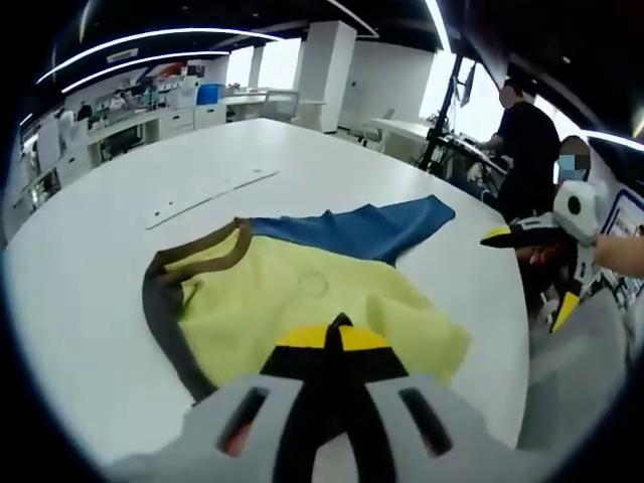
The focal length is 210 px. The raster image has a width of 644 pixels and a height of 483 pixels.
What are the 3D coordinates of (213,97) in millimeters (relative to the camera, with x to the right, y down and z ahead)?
(-1356, -1599, 1772)

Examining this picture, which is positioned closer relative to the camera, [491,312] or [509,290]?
[491,312]

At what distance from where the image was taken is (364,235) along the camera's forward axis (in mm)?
316

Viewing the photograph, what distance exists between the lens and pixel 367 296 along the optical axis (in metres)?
0.223

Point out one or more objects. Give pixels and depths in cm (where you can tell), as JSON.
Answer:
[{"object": "white table", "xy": [91, 262]}, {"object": "yellow garment", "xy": [303, 291], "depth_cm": 21.7}, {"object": "blue sleeve", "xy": [371, 229], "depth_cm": 33.0}, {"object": "brown collar", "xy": [206, 266], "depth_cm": 20.4}]

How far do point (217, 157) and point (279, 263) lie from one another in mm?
407

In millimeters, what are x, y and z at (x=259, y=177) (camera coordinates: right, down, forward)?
(-150, -121, 410)

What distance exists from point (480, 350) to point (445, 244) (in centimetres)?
20.6

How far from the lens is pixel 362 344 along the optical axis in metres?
0.091

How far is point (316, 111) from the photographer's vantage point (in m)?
3.375

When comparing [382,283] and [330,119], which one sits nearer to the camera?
[382,283]

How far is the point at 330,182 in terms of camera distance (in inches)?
17.45

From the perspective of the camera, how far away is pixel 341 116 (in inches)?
185.03

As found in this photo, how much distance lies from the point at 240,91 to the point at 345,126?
2860 millimetres

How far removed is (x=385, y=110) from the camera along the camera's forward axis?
419.3 centimetres

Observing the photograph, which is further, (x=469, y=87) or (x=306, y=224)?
(x=469, y=87)

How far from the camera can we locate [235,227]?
0.884ft

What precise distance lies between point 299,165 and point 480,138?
179.47 inches
